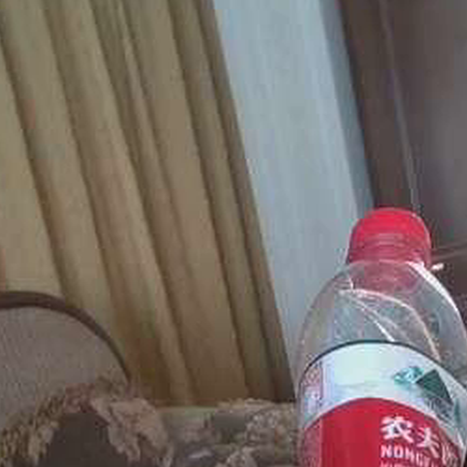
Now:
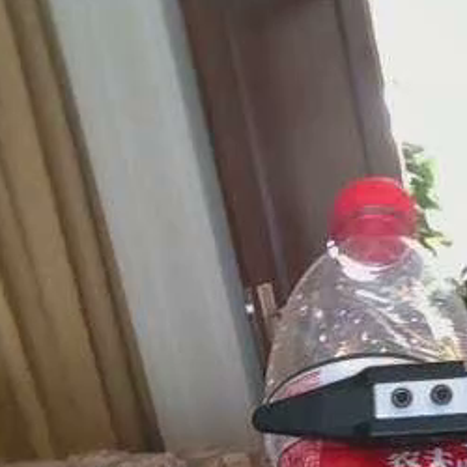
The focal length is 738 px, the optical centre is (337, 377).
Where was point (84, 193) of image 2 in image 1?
[227, 154]
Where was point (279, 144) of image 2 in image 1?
[422, 106]
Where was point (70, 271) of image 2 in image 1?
[211, 230]
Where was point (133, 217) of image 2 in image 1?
[276, 178]
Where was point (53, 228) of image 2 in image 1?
[197, 188]
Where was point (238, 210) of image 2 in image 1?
[380, 171]
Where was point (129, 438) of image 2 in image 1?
[260, 392]
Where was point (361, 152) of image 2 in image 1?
out of view
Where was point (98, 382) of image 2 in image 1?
[233, 337]
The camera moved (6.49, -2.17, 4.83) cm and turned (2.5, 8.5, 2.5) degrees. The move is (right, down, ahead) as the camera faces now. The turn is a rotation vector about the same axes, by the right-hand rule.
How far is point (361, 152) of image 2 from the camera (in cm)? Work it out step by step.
In image 1: out of view, so can't triangulate
Depth by eye: about 247.0 cm
